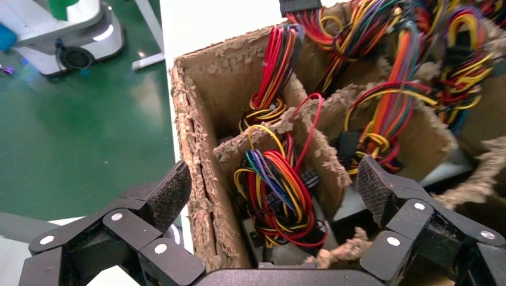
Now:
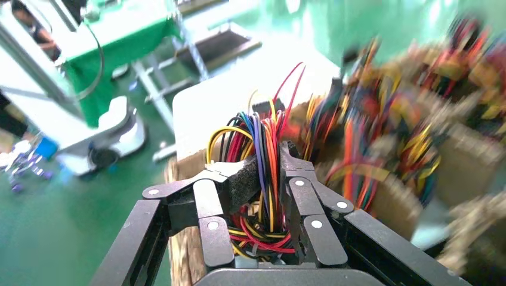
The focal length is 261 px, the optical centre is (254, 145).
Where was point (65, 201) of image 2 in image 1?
[32, 101]
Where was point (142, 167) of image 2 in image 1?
[119, 74]
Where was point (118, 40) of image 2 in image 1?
out of view
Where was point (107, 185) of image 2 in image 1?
[79, 90]
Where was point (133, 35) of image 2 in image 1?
out of view
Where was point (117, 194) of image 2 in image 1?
[92, 101]
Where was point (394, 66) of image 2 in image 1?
out of view
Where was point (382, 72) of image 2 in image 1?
out of view
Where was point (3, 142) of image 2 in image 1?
out of view
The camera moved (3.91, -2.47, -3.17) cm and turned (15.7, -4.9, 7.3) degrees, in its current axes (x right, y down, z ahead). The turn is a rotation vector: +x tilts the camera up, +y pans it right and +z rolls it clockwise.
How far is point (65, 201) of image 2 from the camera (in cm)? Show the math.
Match in image 1: (32, 101)
Lens distortion: small
With the camera's turn undone = (32, 101) rotated by (-15.7, 4.9, -7.3) degrees = (68, 199)
Disparity in x = 68 - 65 = 3 px, too small to triangulate
Depth ≈ 166.3 cm
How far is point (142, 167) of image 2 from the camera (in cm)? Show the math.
Match in image 1: (119, 74)
Lens distortion: small
With the camera's turn undone = (119, 74) rotated by (-15.7, 4.9, -7.3) degrees = (146, 163)
Disparity in x = 146 - 142 = 4 px, too small to triangulate
Depth ≈ 168.2 cm
